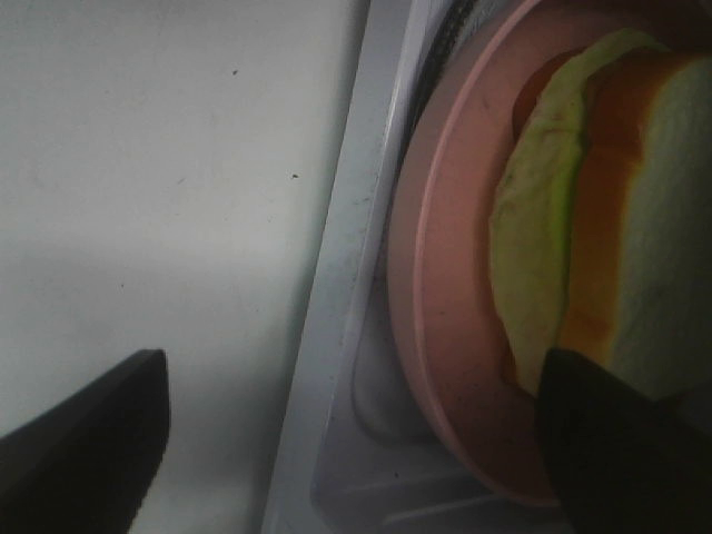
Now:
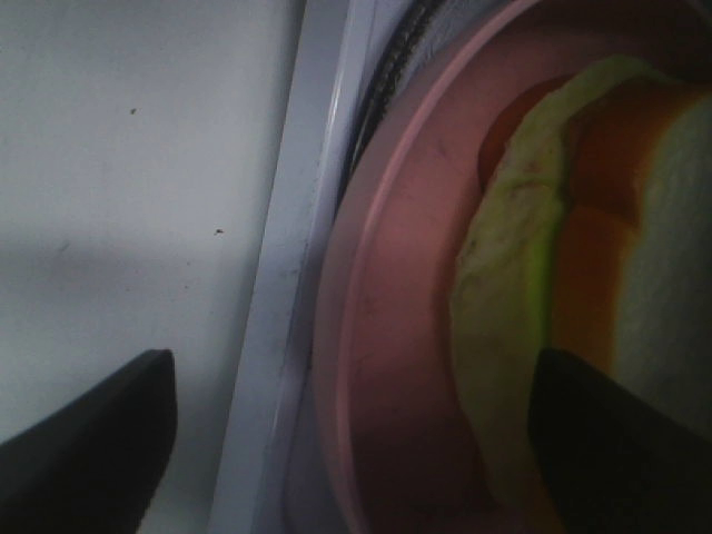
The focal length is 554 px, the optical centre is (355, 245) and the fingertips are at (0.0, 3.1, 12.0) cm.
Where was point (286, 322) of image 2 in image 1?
[359, 238]
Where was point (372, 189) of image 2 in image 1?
[437, 131]
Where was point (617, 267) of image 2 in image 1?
[625, 192]
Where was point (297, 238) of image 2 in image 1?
[368, 172]
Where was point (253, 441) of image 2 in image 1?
[329, 335]
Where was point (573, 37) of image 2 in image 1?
[591, 13]
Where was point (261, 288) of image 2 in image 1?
[334, 217]
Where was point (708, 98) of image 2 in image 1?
[698, 60]
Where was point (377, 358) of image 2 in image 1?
[431, 270]
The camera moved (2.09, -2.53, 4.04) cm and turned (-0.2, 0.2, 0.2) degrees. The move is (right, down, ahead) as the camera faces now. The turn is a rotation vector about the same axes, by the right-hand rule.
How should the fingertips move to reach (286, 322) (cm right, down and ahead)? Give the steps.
Same point in image 1: (359, 238)
Lens distortion: small
Corrected for the turn = (359, 238) rotated by (0.2, -0.2, -0.2) degrees = (357, 236)
Shift in y = 236 - 322 = -86 px
Pixels from centre = 236 - 245 = -9 px
Depth = (focal length × move down - pixels from centre × move ahead) / shift = (554 × (-2.53) - (-9) × 4.04) / (-86) = (-1401.62 - (-36.36)) / (-86) = -1365.26 / (-86) = 15.9 cm
Right of the camera = (x - centre x) × depth / focal length = (286 - 355) × 15.9 / 554 = -2.0 cm
Down from the camera = (y - centre y) × depth / focal length = (322 - 245) × 15.9 / 554 = 2.2 cm
Offset = (right, down, depth) - fingertips = (-2.0, 2.2, 15.9) - (0.0, 3.1, 12.0) = (-2.0, -0.9, 3.9) cm
If I closed now, would that point be between the fingertips? no
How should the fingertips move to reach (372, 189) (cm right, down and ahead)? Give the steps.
Same point in image 1: (437, 131)
Lens distortion: small
Corrected for the turn = (437, 131) rotated by (0.2, -0.2, -0.2) degrees = (435, 129)
Shift in x = 435 - 372 = 63 px
Pixels from centre = 435 - 355 = 80 px
Depth = (focal length × move right - pixels from centre × move ahead) / shift = (554 × 2.09 - 80 × 4.04) / 63 = (1157.86 - 323.2) / 63 = 834.66 / 63 = 13.2 cm
Right of the camera = (x - centre x) × depth / focal length = (372 - 355) × 13.2 / 554 = 0.4 cm
Down from the camera = (y - centre y) × depth / focal length = (189 - 245) × 13.2 / 554 = -1.3 cm
Offset = (right, down, depth) - fingertips = (0.4, -1.3, 13.2) - (0.0, 3.1, 12.0) = (0.4, -4.4, 1.2) cm
If I closed now, would that point be between the fingertips? no
